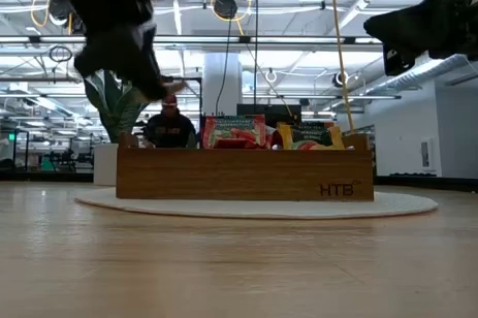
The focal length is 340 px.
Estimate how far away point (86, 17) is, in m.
0.314
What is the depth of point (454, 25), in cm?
34.1
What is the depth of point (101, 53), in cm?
25.9
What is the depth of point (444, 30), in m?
0.342
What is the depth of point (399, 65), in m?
0.458
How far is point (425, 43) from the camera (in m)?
0.364
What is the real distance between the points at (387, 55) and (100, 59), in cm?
39.9
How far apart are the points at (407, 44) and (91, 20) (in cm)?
34.3
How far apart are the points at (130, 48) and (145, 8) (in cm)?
18.1
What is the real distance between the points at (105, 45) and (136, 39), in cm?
2.4
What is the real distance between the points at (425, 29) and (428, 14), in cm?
2.3
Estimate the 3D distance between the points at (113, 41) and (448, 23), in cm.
33.3
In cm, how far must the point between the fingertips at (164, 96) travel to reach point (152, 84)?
2.6
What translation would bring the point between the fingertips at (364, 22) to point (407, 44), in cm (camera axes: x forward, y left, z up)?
0.1, -4.8, -2.5
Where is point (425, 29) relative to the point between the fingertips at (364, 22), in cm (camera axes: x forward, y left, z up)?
-2.4, -5.2, -1.5
